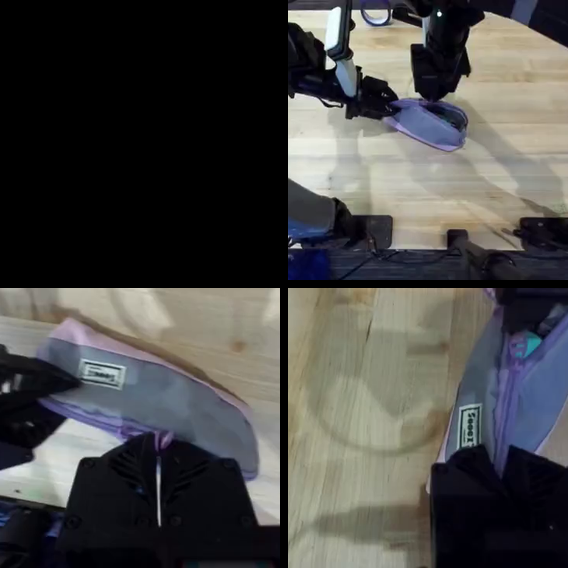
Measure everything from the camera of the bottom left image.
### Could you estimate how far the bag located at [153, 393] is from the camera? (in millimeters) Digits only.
236

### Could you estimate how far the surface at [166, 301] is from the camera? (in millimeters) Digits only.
248

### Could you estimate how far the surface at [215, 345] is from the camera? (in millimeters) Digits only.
262

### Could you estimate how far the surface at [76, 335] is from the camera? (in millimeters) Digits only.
253

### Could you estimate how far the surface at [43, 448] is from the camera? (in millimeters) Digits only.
382

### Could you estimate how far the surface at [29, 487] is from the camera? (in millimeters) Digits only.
436

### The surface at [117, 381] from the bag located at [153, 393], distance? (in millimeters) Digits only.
32

